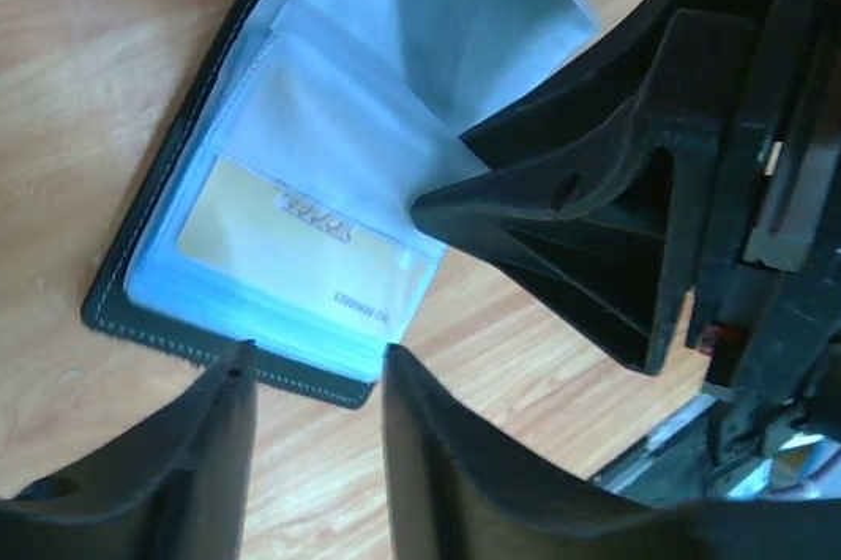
(1) Relative distance to fingertips: is the thin tan credit card or the card holder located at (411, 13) closer?
Solution: The thin tan credit card.
